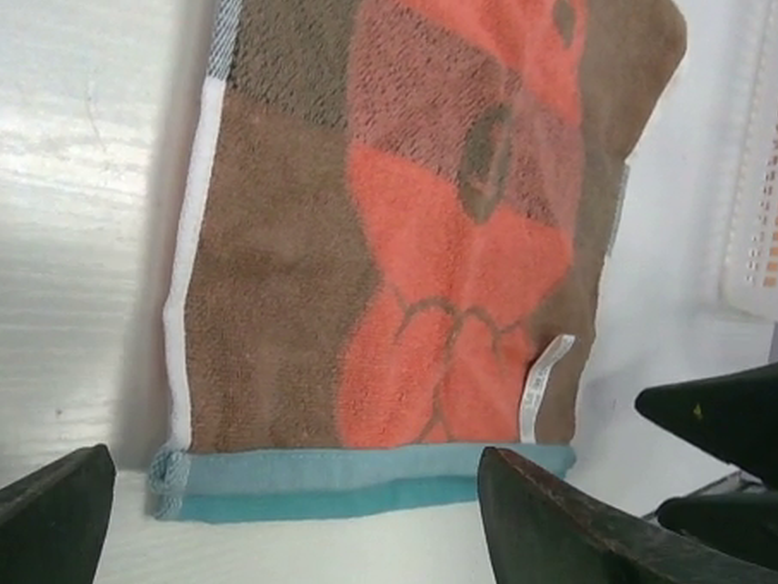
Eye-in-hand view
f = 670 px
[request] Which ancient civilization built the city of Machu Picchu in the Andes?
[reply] Machu Picchu was built by the Inca civilization.
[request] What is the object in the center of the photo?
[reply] A cloth towel
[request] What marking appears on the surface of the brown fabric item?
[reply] A red design with darker outlines
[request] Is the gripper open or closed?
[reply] The gripper is open, with its fingers spread apart.
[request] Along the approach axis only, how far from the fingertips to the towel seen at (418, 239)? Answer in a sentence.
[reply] I'd say 0.117 m.
